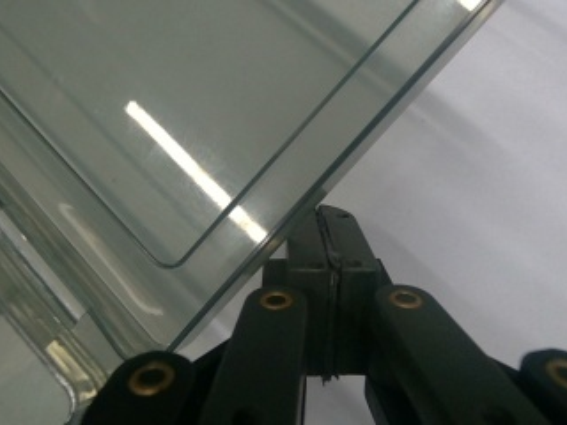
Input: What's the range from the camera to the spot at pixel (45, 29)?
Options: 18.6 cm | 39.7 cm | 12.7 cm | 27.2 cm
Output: 12.7 cm
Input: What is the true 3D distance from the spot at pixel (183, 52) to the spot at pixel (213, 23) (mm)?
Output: 16 mm.
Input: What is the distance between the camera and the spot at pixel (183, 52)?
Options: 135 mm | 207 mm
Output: 135 mm
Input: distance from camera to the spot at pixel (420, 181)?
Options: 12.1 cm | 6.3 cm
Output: 12.1 cm
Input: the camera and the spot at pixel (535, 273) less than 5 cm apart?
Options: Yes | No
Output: No
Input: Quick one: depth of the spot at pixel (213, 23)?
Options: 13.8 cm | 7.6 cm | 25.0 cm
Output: 13.8 cm
